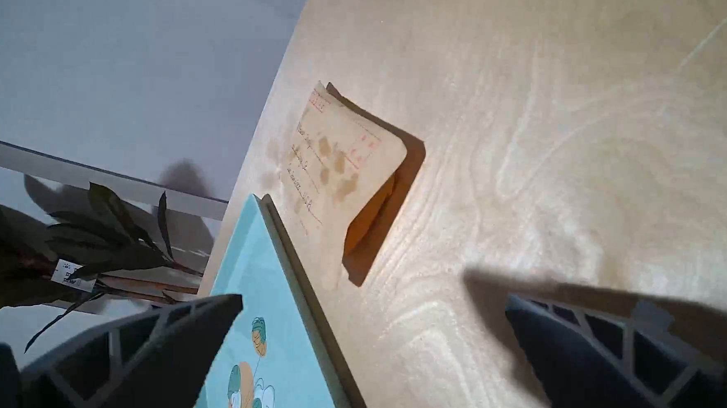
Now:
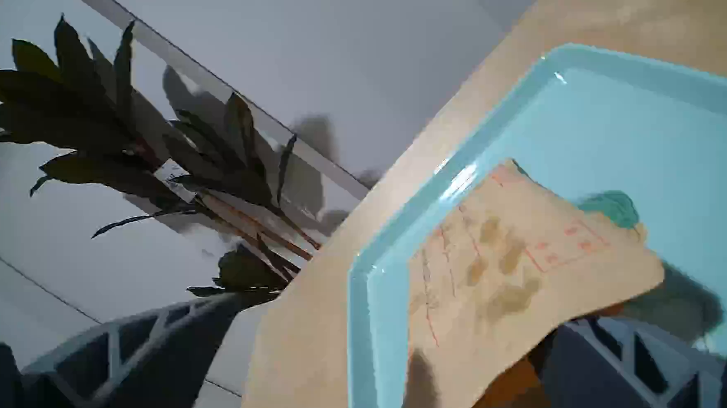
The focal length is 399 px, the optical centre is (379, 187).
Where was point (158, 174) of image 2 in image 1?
[55, 277]
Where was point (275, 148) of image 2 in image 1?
[149, 210]
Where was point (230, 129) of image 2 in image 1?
[101, 212]
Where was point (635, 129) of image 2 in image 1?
[268, 272]
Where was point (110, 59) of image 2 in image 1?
out of view
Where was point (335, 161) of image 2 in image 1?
[213, 196]
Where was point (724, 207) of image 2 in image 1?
[279, 336]
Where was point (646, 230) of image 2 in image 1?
[264, 344]
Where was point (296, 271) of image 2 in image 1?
hidden
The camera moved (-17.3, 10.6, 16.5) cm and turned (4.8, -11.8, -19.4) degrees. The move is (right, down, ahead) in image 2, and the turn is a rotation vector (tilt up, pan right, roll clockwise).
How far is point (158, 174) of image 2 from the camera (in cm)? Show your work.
Match in image 1: (55, 277)
Lens distortion: too large to triangulate
Depth by eye ≈ 107.2 cm
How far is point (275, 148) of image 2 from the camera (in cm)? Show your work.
Match in image 1: (149, 210)
Lens distortion: too large to triangulate
Depth by eye ≈ 131.0 cm
